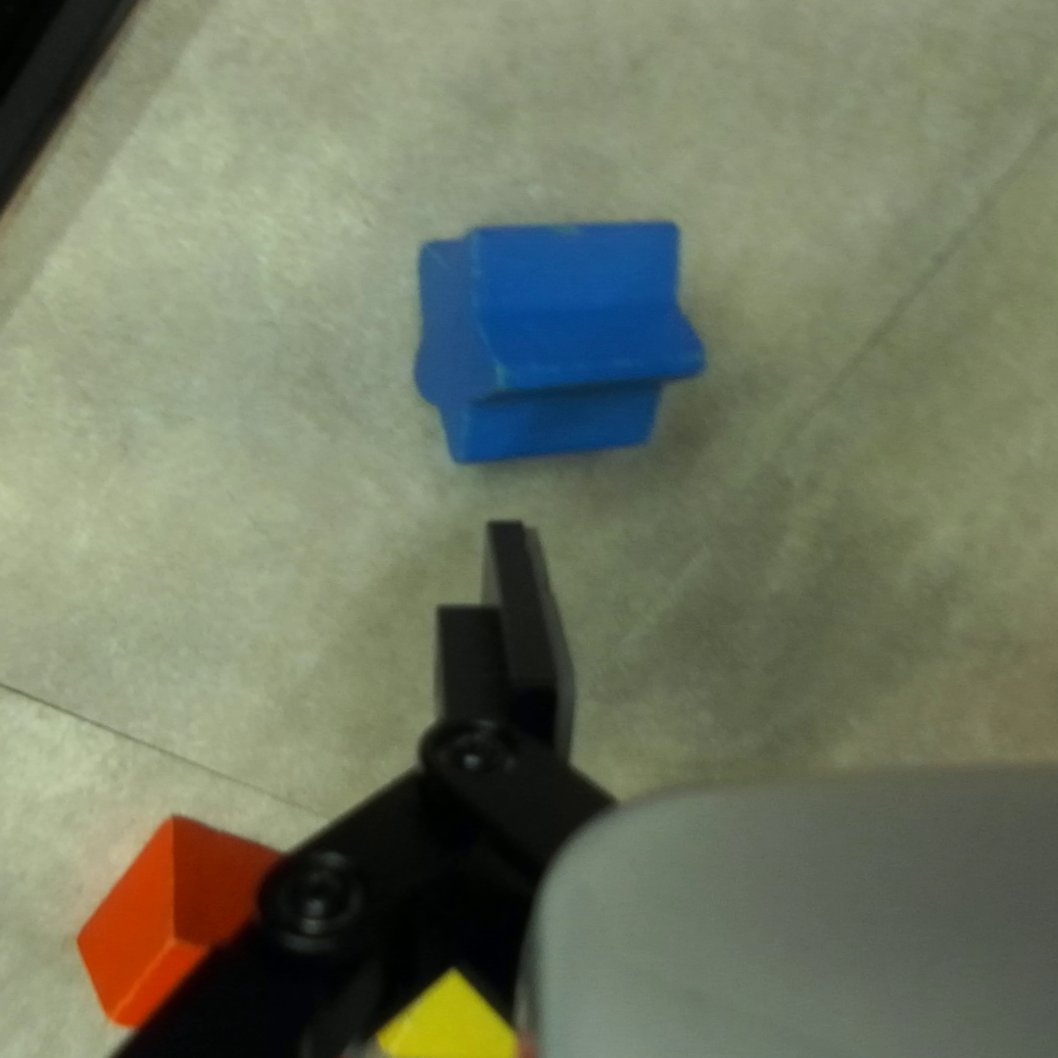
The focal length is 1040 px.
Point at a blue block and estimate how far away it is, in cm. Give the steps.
Location: (560, 339)
Endpoints: (418, 351), (689, 323)
Size in pixels = √((689 - 418)² + (351 - 323)²) = 272 px
Actual size ≈ 5.0 cm
Depth = focal length × actual size / size in pixels = 1040 × 5.0 / 272 = 19.1 cm
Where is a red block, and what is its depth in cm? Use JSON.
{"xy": [174, 909], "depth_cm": 22.0}
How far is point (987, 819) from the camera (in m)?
0.076
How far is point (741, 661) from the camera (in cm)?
27.9
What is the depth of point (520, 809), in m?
0.098
